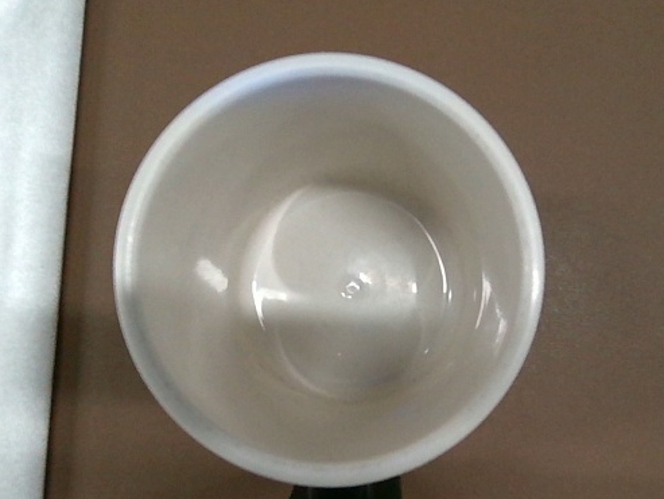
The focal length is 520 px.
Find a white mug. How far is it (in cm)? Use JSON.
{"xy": [330, 251], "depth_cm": 19.0}
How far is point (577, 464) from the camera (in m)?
0.20
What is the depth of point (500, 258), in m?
0.14
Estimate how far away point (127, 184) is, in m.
0.20
